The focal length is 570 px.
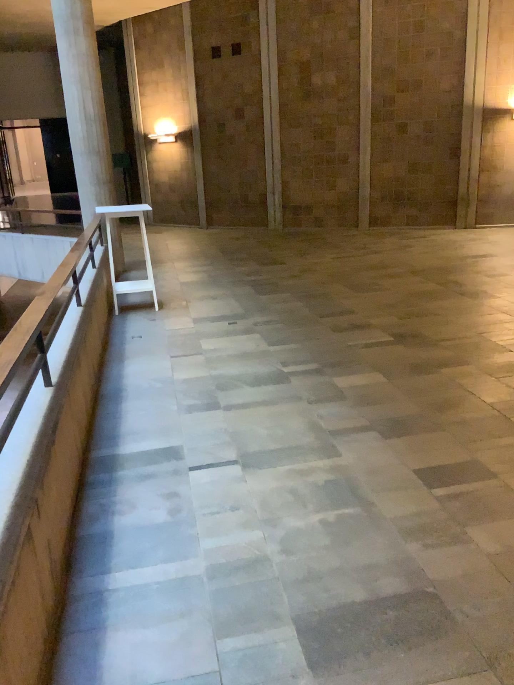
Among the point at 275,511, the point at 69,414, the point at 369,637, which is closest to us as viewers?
the point at 369,637

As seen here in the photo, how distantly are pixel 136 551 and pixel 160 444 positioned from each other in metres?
1.02

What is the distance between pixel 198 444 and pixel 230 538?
0.95m

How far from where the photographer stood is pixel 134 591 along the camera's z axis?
2.37m

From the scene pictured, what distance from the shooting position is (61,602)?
229 cm

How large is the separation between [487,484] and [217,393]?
6.59 ft

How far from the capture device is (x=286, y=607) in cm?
225

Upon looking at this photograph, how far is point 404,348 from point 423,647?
315 centimetres

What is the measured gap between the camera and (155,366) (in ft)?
15.8

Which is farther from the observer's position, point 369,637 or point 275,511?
point 275,511

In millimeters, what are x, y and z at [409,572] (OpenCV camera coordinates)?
(648, 1003, 2406)

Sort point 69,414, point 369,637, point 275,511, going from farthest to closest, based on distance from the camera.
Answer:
point 69,414 > point 275,511 > point 369,637

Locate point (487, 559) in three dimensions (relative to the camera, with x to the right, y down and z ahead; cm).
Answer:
(99, 96, 245)

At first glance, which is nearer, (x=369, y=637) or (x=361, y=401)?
(x=369, y=637)

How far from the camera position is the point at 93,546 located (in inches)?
104

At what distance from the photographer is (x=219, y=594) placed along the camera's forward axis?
2340 millimetres

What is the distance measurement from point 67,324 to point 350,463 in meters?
2.17

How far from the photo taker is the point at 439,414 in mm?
3766

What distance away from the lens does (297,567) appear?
2.47 meters

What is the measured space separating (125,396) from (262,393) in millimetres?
1032

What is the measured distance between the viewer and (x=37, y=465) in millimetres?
2426

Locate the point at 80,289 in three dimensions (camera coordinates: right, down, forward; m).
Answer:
(-1.52, -0.40, 4.95)
